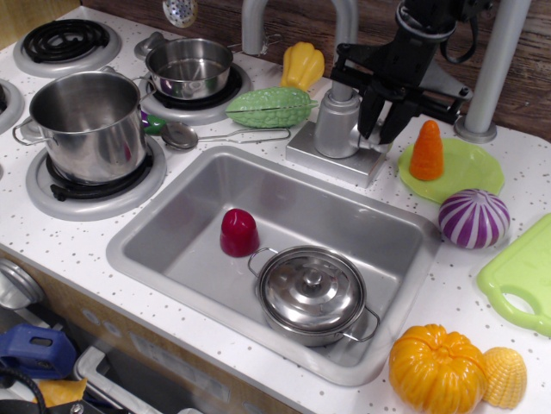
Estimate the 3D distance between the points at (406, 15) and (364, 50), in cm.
5.2
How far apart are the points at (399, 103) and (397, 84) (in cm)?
1.8
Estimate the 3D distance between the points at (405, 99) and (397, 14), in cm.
6.9
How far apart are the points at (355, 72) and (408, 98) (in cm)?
4.7
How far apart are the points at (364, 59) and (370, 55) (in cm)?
0.8
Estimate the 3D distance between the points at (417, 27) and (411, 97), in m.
0.062
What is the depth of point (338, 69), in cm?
40.6
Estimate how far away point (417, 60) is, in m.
0.366
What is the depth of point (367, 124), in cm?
42.3
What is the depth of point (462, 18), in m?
0.336
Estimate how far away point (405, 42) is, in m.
0.358
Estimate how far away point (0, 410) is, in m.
0.262
